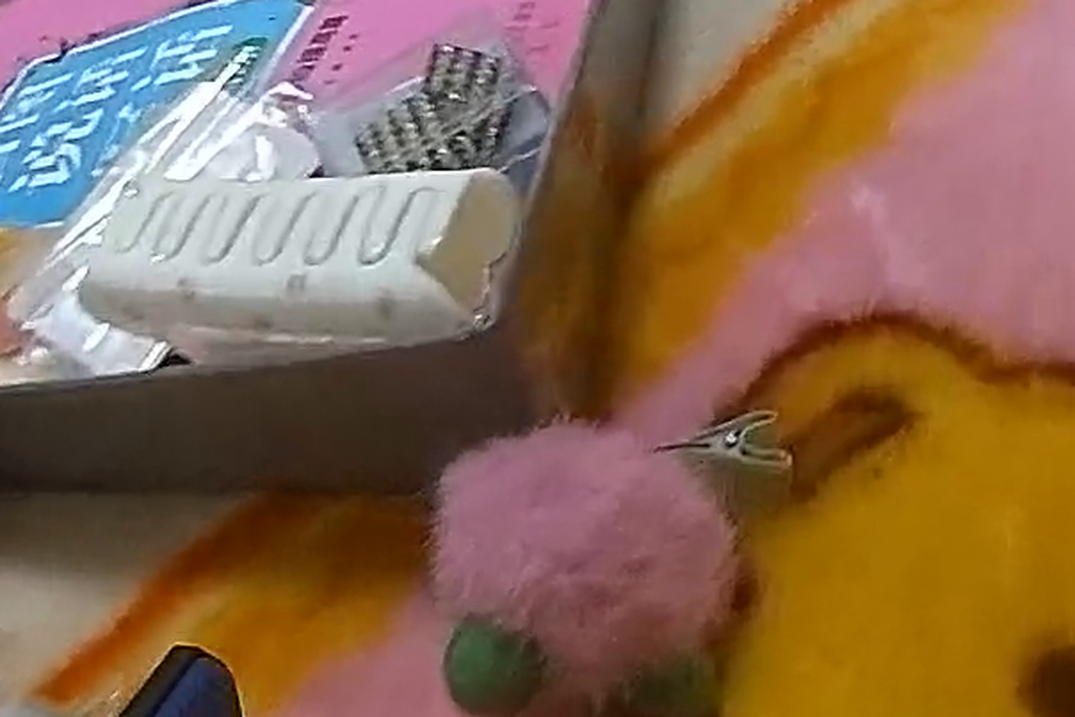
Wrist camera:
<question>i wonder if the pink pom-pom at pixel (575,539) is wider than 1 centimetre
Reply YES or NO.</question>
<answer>YES</answer>
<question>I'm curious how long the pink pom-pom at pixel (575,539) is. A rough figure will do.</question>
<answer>Around 4 centimetres long.</answer>
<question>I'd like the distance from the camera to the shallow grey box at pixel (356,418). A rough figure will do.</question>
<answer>Roughly 16 centimetres from the viewpoint.</answer>
